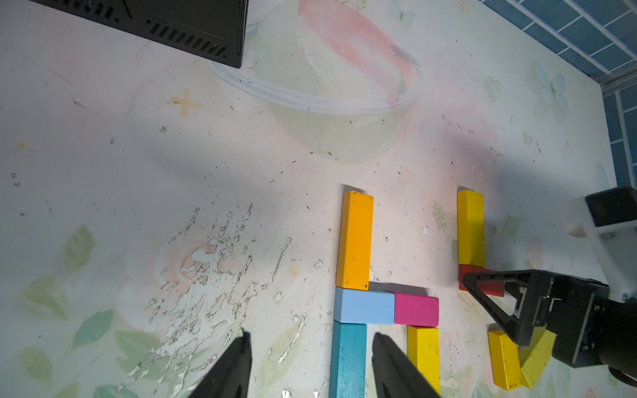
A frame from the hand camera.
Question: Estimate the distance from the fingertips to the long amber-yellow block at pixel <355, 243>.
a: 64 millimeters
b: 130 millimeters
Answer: b

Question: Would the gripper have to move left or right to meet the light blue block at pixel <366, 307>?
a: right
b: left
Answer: a

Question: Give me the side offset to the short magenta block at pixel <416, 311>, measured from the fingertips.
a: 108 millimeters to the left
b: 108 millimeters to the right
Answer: b

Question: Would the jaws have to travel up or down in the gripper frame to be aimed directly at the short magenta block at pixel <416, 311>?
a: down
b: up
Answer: a

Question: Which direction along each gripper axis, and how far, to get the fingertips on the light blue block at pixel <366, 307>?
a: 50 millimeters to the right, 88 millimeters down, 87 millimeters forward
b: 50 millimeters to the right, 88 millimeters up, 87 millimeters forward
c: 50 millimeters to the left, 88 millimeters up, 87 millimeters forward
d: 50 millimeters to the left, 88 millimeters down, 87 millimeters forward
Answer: a

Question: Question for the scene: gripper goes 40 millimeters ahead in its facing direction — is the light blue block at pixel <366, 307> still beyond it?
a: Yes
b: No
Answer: a

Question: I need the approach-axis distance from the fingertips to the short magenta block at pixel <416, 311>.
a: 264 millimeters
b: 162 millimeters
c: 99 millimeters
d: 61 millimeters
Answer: c

